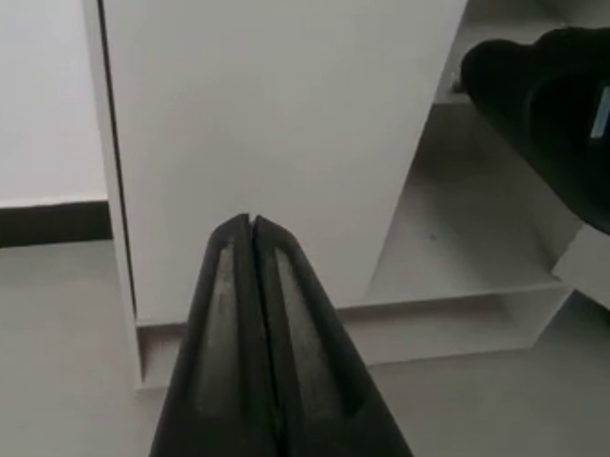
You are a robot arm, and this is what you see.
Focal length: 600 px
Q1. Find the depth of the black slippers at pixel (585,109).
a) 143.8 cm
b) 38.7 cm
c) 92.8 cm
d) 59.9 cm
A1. b

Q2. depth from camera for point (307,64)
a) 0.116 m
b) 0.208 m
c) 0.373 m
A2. c

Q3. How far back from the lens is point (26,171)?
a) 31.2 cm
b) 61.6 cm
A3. b

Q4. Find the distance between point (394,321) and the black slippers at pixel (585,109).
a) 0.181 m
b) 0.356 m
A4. b

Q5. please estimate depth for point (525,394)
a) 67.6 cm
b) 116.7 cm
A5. a

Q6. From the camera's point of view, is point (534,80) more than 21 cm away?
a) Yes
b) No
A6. a

